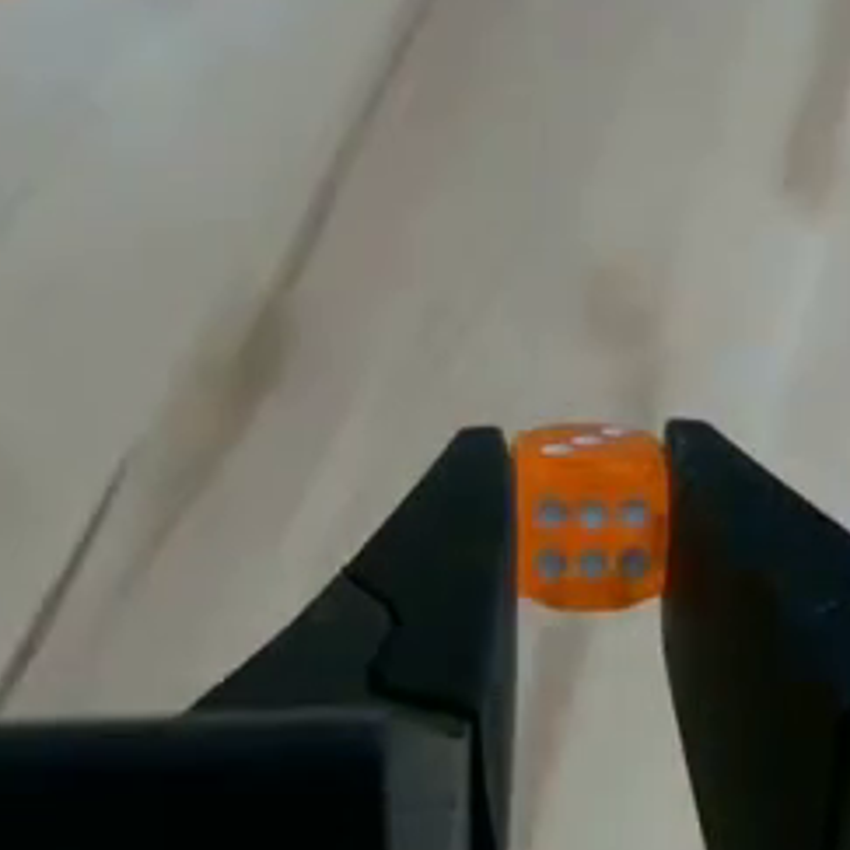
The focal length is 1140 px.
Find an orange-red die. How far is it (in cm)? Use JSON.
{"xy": [592, 466], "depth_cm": 10.3}
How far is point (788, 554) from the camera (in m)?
0.077
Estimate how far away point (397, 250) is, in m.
0.324
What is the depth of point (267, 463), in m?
0.283
